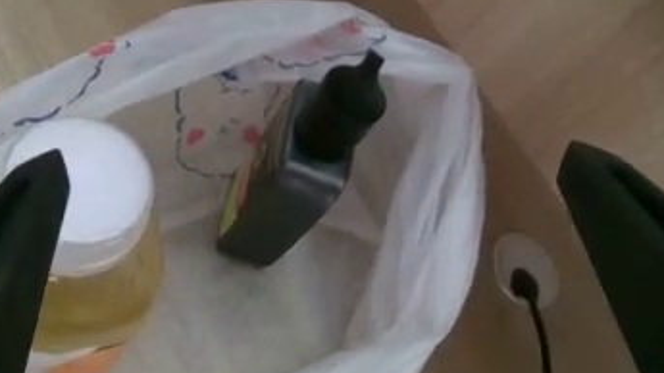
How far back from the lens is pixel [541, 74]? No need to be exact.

Around 47 cm.

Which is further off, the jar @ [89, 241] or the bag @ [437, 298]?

The bag.

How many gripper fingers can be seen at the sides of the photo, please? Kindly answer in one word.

Two

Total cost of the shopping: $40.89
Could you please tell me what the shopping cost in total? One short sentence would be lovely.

The shopping cost $40.89 in total.

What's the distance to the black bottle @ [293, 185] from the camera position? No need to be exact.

Around 30 cm.

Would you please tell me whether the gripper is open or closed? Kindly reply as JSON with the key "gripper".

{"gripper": "open"}

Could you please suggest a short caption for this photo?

Looking down into an open plastic bag

